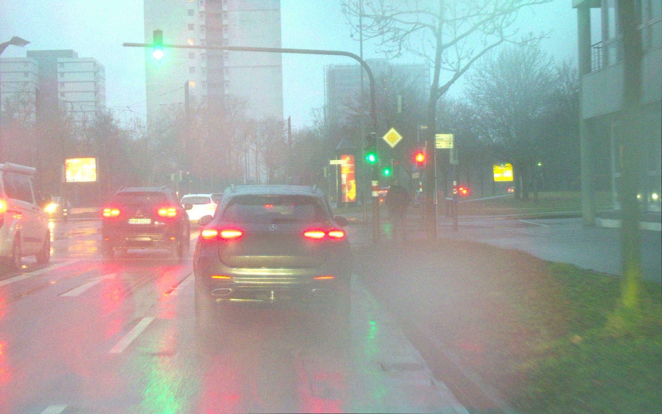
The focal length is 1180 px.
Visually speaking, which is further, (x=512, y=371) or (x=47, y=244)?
(x=47, y=244)

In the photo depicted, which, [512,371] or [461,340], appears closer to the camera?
[512,371]

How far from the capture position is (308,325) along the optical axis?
13042 millimetres

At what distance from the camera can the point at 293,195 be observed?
517 inches

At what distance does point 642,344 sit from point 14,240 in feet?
50.8

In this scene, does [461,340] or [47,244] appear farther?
[47,244]

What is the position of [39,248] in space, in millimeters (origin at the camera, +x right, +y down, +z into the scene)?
(-5457, 848, 22288)

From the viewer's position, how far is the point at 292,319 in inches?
512

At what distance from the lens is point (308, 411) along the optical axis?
1288 centimetres

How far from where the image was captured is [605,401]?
7.34 m

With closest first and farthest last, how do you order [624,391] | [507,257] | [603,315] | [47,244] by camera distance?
[624,391] < [603,315] < [507,257] < [47,244]

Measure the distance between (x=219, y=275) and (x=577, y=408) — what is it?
6.20 metres

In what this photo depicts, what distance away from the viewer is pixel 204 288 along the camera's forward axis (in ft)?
42.7

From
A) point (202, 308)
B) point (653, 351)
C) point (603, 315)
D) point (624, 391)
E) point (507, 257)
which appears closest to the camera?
point (624, 391)

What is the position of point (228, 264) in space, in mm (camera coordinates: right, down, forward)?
(-1108, 673, 13063)

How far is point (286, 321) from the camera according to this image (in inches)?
514

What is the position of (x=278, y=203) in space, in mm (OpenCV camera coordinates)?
(-558, 11, 13094)

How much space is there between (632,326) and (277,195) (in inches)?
196

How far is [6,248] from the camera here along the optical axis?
867 inches

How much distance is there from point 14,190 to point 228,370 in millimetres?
10582

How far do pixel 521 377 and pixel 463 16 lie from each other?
15201 mm

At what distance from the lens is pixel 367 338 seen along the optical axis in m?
12.9

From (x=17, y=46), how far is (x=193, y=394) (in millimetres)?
25501
